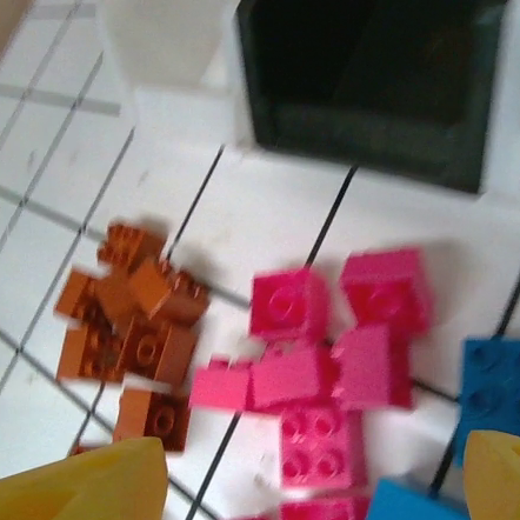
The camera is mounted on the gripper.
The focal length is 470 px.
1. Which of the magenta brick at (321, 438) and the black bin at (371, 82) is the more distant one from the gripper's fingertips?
the black bin
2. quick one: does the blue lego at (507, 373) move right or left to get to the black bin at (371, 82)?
left
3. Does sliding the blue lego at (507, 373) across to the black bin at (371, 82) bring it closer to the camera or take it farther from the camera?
farther
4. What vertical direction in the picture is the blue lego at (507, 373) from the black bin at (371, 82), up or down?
down
